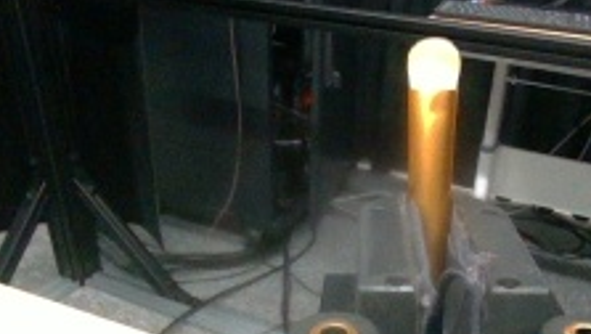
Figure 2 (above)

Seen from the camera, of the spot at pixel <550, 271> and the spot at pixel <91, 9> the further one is the spot at pixel <550, 271>.
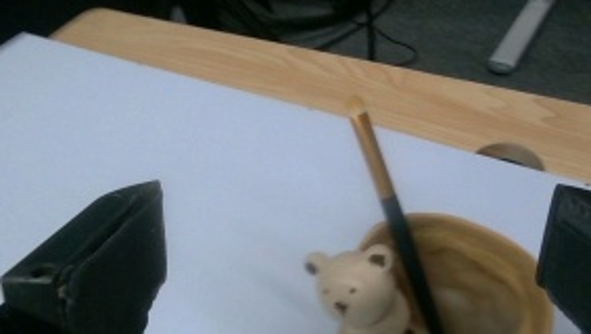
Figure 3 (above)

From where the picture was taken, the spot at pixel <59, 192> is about 0.36 m away.
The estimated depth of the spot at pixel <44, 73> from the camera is 0.48 m.
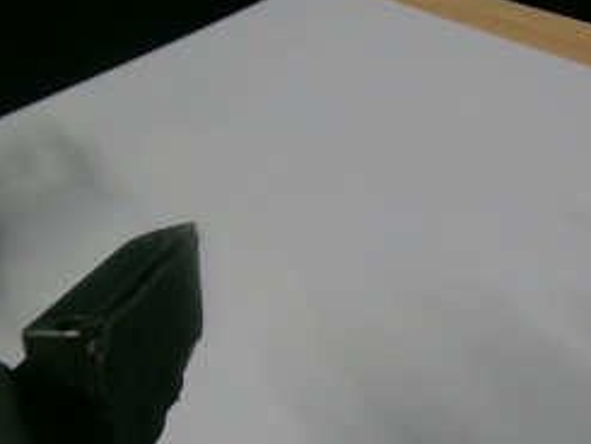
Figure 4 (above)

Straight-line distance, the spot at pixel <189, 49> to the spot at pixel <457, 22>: 0.27 m.
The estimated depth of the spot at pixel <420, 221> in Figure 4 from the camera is 0.31 m.
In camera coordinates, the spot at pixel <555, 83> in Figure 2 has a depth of 1.63 m.
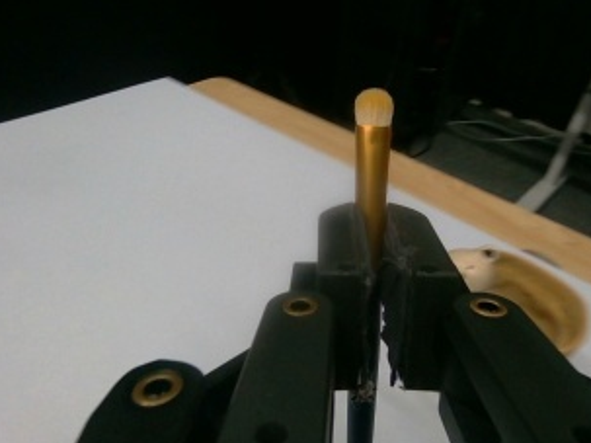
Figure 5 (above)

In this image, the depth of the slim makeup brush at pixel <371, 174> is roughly 0.09 m.
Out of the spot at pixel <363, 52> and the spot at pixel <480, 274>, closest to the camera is the spot at pixel <480, 274>.
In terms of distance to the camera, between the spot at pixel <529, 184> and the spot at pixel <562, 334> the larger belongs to the spot at pixel <529, 184>.
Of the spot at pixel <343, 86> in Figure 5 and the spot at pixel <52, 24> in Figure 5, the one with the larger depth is the spot at pixel <343, 86> in Figure 5.
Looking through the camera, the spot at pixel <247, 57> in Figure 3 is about 0.48 m away.
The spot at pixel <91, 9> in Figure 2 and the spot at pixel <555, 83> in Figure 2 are 1.23 m apart.
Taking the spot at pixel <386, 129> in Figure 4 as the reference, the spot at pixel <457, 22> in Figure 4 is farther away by 0.09 m.
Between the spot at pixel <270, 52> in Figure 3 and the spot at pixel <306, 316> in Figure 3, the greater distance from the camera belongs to the spot at pixel <270, 52> in Figure 3.
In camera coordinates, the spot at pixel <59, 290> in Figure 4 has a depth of 0.34 m.
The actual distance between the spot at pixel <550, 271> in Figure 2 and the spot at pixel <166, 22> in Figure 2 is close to 1.32 m.
